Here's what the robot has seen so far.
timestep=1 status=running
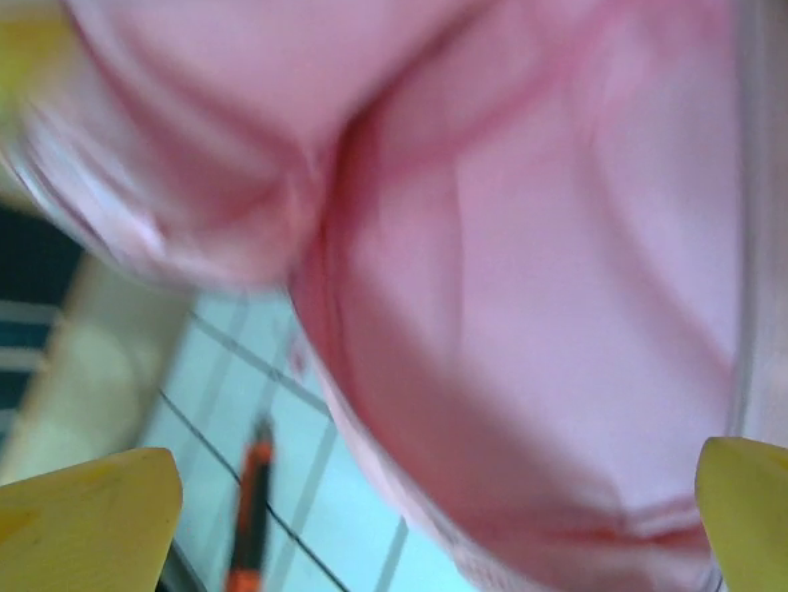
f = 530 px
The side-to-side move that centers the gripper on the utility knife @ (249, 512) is 14.7 cm left.
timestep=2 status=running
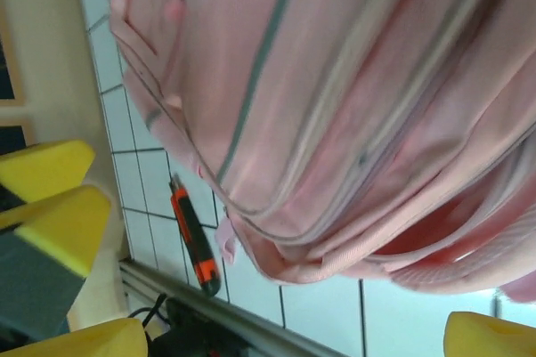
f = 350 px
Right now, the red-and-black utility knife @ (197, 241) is 36.9 cm from the gripper tips.
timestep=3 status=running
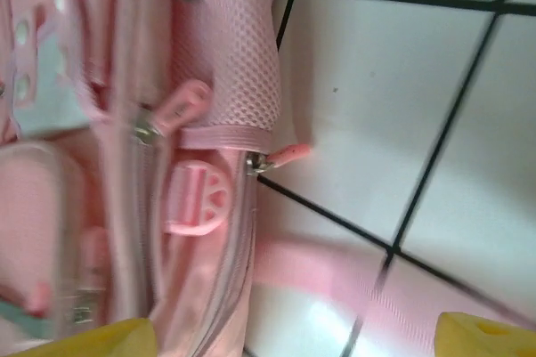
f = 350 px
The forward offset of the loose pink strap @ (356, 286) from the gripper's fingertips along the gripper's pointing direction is 6.3 cm.
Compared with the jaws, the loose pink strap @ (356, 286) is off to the right.
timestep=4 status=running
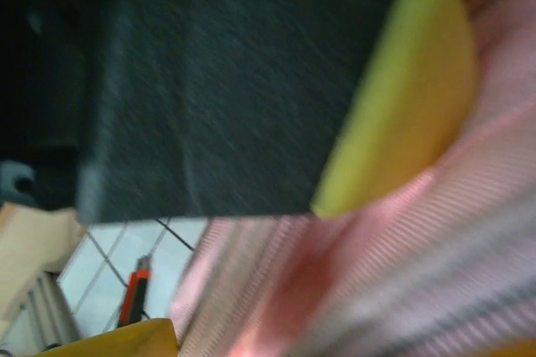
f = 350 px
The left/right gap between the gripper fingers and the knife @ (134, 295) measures 19.3 cm left.
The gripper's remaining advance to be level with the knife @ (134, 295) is 27.5 cm.
